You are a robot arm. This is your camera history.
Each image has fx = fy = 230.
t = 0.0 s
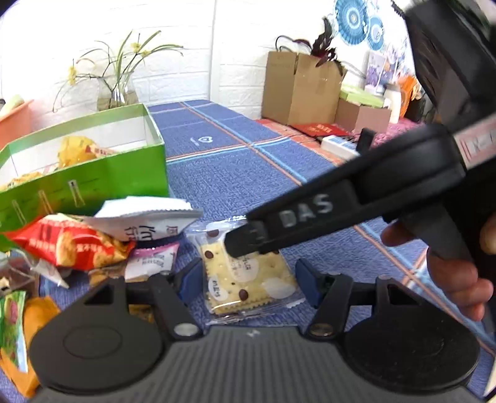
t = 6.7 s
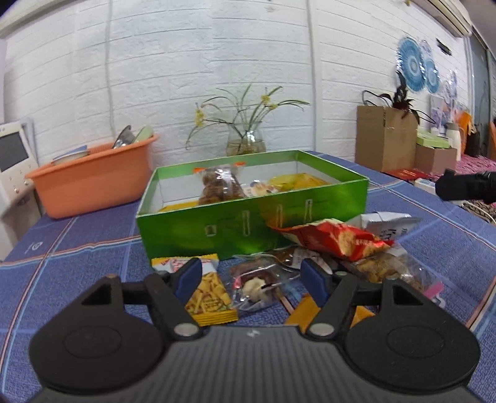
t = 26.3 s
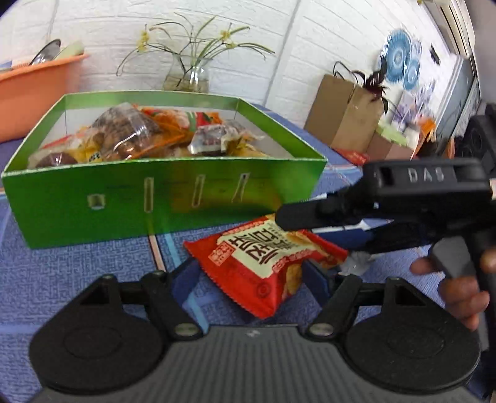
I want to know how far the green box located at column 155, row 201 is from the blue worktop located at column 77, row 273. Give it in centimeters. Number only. 7.9
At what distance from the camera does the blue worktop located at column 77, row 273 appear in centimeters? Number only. 12.1
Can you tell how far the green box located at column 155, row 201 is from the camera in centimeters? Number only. 15.2
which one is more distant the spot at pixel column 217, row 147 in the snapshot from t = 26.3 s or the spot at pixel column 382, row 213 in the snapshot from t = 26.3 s spot at pixel column 217, row 147 in the snapshot from t = 26.3 s
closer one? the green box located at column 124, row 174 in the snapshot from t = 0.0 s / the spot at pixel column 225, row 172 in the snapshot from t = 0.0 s green box located at column 124, row 174 in the snapshot from t = 0.0 s
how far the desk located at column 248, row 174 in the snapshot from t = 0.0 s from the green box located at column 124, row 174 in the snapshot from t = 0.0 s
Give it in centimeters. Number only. 15.8
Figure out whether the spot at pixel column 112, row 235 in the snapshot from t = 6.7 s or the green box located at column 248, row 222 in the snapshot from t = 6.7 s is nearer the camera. green box located at column 248, row 222 in the snapshot from t = 6.7 s
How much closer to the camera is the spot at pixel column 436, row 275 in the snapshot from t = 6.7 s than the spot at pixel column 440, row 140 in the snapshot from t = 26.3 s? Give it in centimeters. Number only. 154.3
